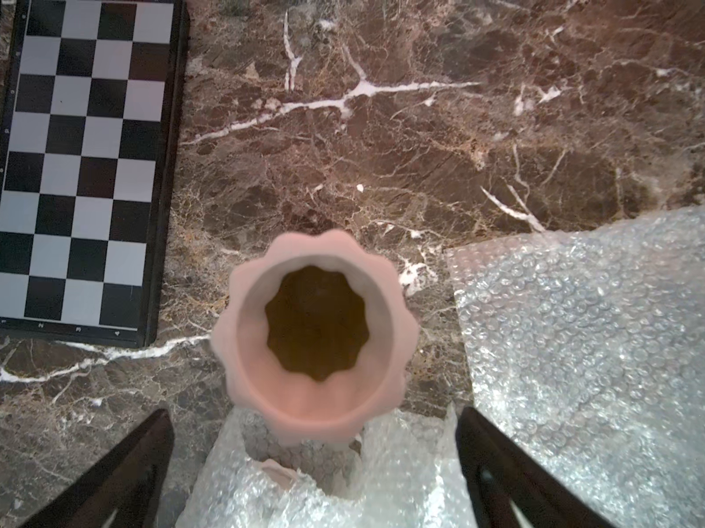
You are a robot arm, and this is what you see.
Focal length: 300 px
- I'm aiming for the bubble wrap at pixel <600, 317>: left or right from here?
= right
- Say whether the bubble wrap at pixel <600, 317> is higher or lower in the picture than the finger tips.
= higher
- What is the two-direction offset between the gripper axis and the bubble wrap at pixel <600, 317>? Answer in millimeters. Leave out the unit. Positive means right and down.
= [238, 65]
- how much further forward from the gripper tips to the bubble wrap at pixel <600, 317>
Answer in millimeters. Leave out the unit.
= 134
